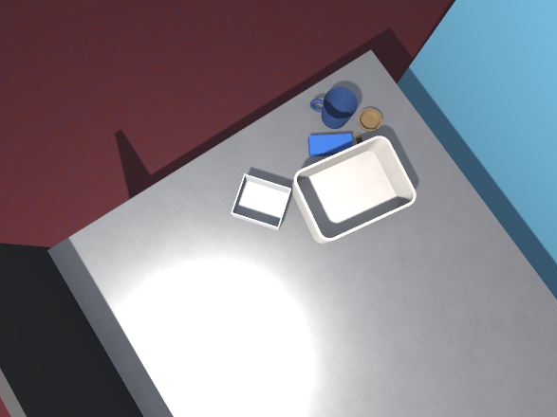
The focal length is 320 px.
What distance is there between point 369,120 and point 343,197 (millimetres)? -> 219
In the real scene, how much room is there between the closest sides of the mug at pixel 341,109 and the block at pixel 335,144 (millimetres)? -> 21
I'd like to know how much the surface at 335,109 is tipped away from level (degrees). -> 2
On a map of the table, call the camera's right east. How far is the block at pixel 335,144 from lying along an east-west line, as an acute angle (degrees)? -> 3
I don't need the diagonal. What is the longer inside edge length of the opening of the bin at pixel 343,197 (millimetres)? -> 233
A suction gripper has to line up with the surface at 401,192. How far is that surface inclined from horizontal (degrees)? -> 90
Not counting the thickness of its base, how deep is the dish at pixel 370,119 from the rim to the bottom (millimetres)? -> 14
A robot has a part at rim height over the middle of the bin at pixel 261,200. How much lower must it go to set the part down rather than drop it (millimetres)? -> 47
